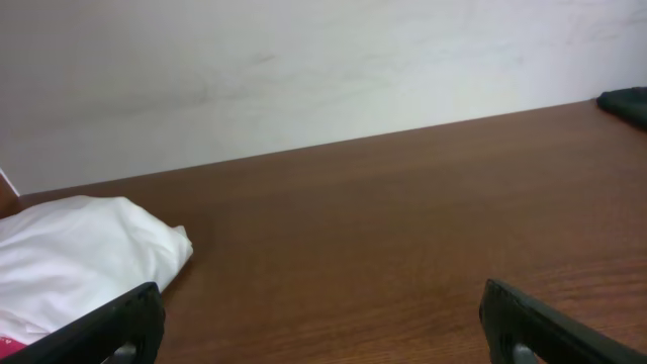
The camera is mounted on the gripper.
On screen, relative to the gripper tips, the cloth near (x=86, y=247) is higher.
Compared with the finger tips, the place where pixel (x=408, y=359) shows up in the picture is lower.
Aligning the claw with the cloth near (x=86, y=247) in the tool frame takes 8.9 in to the left and 4.7 in down.
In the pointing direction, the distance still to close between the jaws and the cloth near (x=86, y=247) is 7.0 in.
